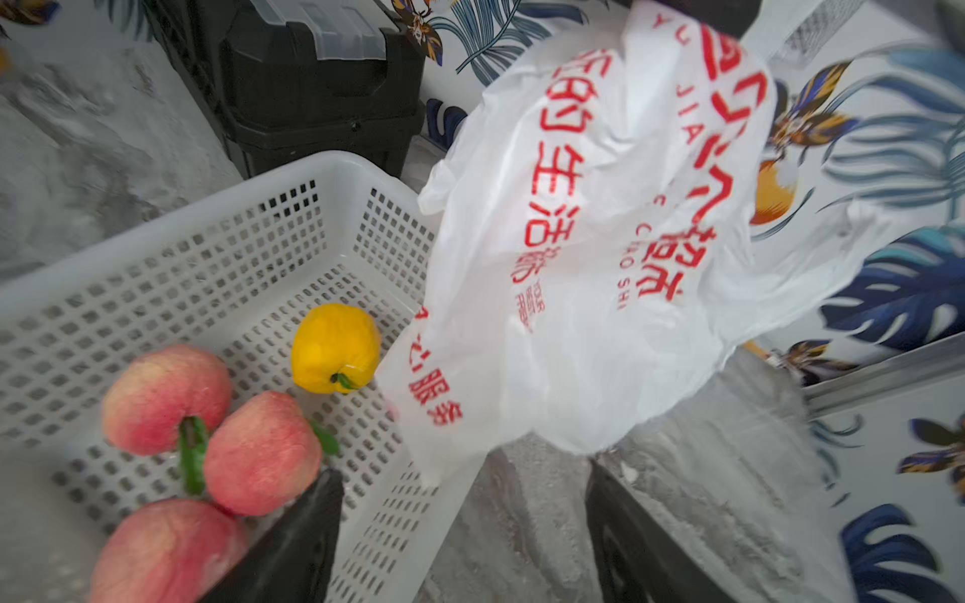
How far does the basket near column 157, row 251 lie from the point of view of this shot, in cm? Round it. That's 23 cm.
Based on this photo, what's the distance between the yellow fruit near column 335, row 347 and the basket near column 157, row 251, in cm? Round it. Around 13 cm.
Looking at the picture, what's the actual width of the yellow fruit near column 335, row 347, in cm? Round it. The yellow fruit near column 335, row 347: about 7 cm.
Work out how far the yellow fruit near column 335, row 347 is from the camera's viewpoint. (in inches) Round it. The yellow fruit near column 335, row 347 sits about 11 in away.
